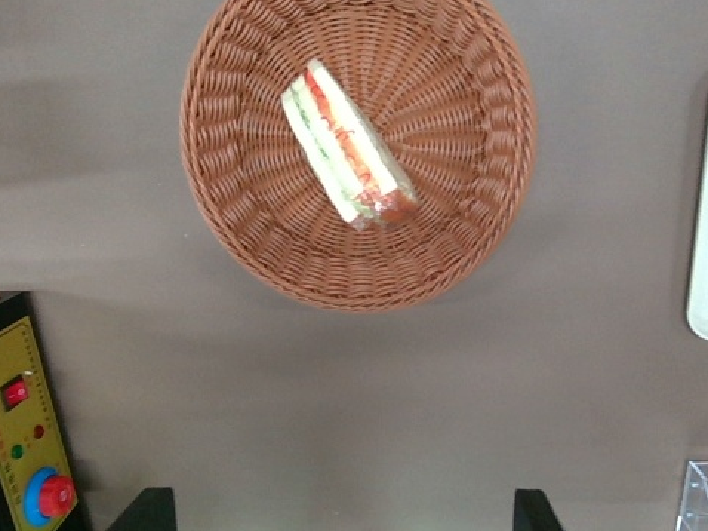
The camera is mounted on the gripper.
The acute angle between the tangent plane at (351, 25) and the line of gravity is 85 degrees.
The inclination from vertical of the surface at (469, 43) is 25 degrees.
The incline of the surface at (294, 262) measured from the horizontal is 58 degrees.
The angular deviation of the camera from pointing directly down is 17 degrees.
